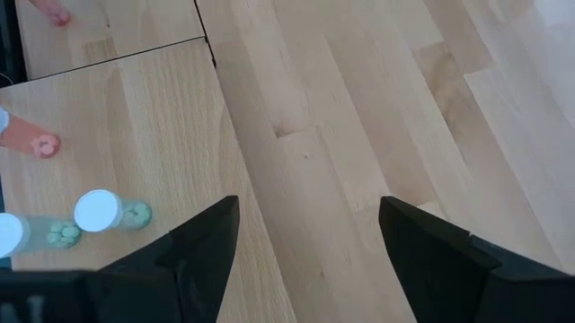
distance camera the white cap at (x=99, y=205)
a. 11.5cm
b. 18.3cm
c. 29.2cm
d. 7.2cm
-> b.
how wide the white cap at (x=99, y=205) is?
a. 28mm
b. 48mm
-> a.
